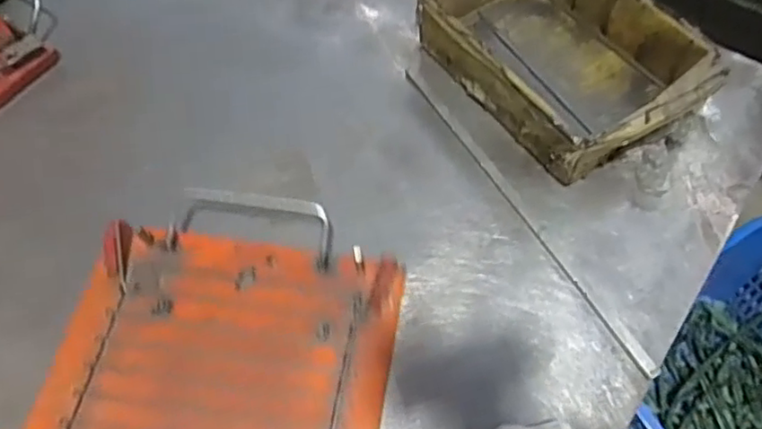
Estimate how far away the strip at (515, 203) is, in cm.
56.5
